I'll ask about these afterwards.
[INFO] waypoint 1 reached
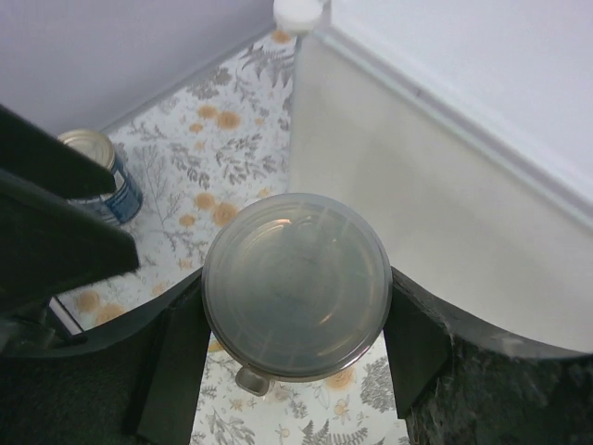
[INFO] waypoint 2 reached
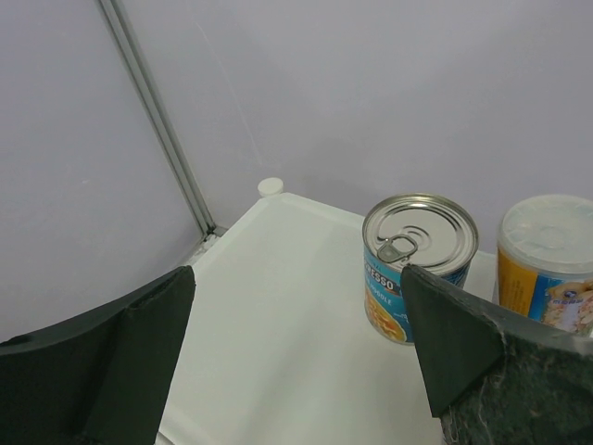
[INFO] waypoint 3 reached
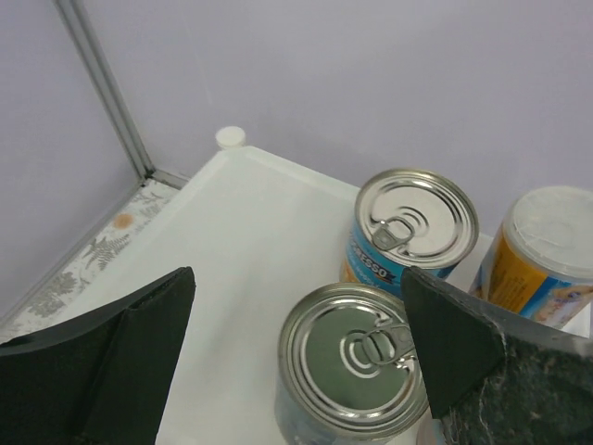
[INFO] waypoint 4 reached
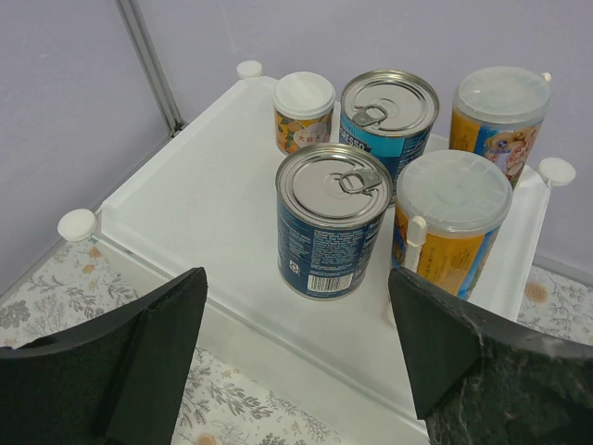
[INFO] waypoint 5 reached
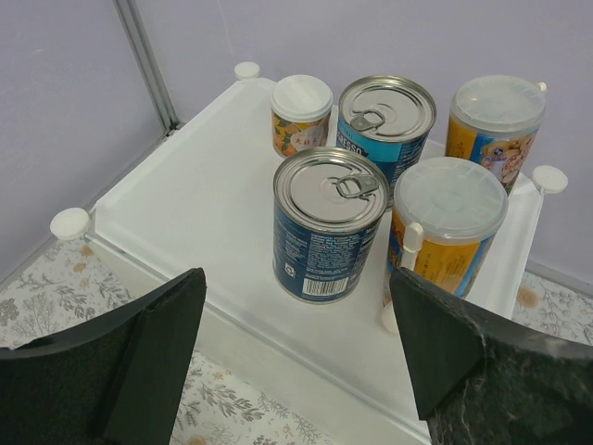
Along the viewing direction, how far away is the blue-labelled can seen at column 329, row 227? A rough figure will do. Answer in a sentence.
It's roughly 25 cm from the lens.

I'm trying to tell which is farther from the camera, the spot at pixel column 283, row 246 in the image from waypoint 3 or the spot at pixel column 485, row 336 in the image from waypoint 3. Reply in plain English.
Probably the spot at pixel column 283, row 246 in the image from waypoint 3.

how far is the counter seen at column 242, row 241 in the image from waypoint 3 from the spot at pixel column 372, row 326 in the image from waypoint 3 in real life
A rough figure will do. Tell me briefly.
Straight line: 19 cm.

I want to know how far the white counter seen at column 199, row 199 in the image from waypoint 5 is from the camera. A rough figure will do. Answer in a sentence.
Its depth is about 39 cm.

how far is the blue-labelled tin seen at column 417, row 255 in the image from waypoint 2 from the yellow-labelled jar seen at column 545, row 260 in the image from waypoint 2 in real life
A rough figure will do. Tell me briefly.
Roughly 8 cm.

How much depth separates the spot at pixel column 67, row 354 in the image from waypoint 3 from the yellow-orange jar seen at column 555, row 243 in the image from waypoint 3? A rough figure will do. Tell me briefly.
About 13 cm further away.

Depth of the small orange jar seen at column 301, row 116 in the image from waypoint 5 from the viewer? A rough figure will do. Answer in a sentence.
The small orange jar seen at column 301, row 116 in the image from waypoint 5 sits about 37 cm away.

